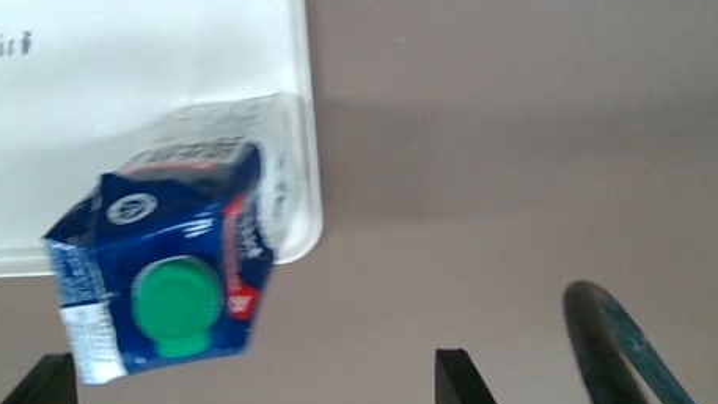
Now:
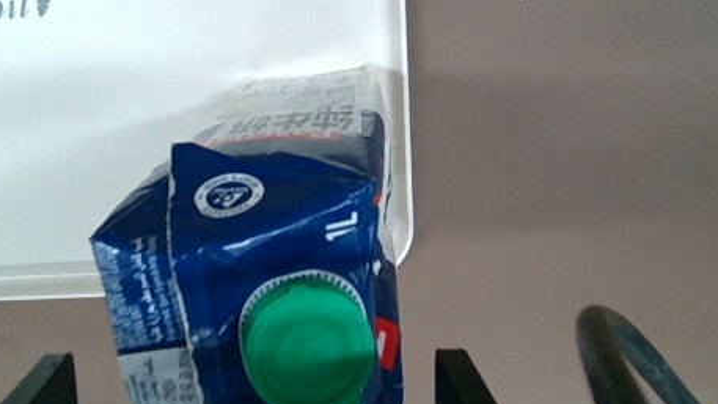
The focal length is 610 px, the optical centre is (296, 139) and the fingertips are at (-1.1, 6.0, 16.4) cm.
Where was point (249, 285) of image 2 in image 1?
[141, 265]
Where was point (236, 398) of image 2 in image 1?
[135, 334]
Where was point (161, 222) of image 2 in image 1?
[88, 226]
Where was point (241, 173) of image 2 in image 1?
[143, 193]
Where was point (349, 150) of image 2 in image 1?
[217, 176]
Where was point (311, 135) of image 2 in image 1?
[195, 166]
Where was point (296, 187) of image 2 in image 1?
[175, 204]
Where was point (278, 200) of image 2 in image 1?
[164, 211]
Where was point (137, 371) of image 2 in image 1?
[73, 318]
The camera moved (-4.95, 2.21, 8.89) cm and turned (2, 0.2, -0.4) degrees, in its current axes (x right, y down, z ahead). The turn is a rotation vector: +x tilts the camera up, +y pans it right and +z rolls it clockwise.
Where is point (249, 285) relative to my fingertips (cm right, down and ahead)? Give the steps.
In image 1: (141, 265)
Lens distortion: small
Corrected for the turn = (141, 265) rotated by (-2, -0.2, 0.4) degrees = (137, 286)
Disparity in x = 137 − 249 = -112 px
Pixels from centre = 137 − 296 = -159 px
Depth = (focal length × move right − pixels from centre × move ahead) ÷ disparity = (610 × (-4.95) − (-159) × 8.89) ÷ (-112) = (-3019.5 − (-1413.51)) ÷ (-112) = -1605.99 ÷ (-112) = 14.3 cm
Right of the camera = (x − centre x) × depth ÷ focal length = (249 − 296) × 14.3 ÷ 610 = -1.1 cm
Down from the camera = (y − centre y) × depth ÷ focal length = (285 − 139) × 14.3 ÷ 610 = 3.4 cm
Offset = (right, down, depth) − fingertips = (-1.1, 3.4, 14.3) − (-1.1, 6.0, 16.4) = (0.0, -2.6, -2.1) cm
Between the fingers? no
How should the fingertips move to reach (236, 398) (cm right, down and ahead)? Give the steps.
In image 1: (135, 334)
Lens distortion: small
Corrected for the turn = (135, 334) rotated by (-2, -0.2, 0.4) degrees = (129, 357)
Disparity in x = 129 − 236 = -107 px
Pixels from centre = 129 − 296 = -167 px
Depth = (focal length × move right − pixels from centre × move ahead) ÷ disparity = (610 × (-4.95) − (-167) × 8.89) ÷ (-107) = (-3019.5 − (-1484.63)) ÷ (-107) = -1534.87 ÷ (-107) = 14.3 cm
Right of the camera = (x − centre x) × depth ÷ focal length = (236 − 296) × 14.3 ÷ 610 = -1.4 cm
Down from the camera = (y − centre y) × depth ÷ focal length = (398 − 139) × 14.3 ÷ 610 = 6.1 cm
Offset = (right, down, depth) − fingertips = (-1.4, 6.1, 14.3) − (-1.1, 6.0, 16.4) = (-0.3, 0.1, -2.1) cm
Between the fingers? yes
